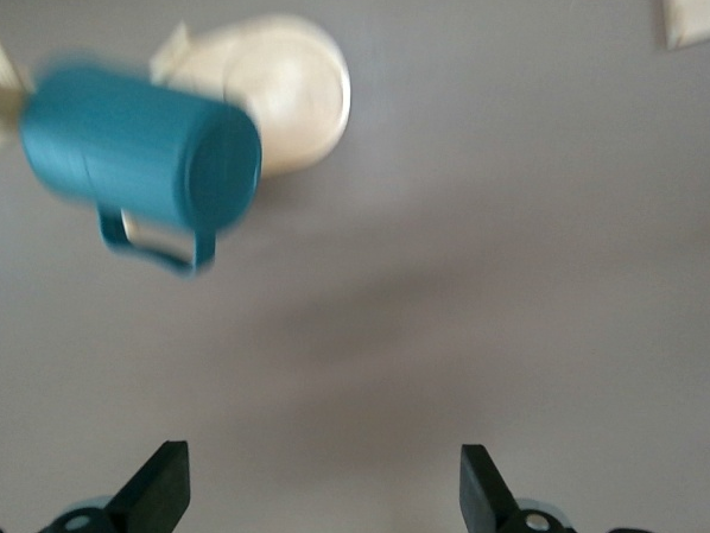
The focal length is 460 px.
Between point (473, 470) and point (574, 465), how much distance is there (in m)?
0.558

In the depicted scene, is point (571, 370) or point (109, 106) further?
point (571, 370)

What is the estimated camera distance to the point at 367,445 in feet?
1.860

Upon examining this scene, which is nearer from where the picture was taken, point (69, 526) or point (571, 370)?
point (69, 526)

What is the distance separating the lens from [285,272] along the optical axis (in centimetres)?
50.8

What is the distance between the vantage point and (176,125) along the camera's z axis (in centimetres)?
23.7

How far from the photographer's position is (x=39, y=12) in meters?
0.439

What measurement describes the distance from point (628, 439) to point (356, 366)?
0.366 meters

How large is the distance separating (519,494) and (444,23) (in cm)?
57.1

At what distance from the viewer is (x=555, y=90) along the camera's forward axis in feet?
1.545

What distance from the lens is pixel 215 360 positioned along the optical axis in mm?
532

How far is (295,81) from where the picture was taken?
451 mm

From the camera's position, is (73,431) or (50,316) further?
(73,431)

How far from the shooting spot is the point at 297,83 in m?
0.452

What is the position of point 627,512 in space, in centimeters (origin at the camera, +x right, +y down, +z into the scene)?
(36.8, 33.2, 60.7)

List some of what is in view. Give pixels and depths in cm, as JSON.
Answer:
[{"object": "cup", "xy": [139, 165], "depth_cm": 23.6}]

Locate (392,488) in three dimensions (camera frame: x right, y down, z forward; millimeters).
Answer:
(48, 286, 584)

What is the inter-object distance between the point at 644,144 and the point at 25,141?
1.780ft
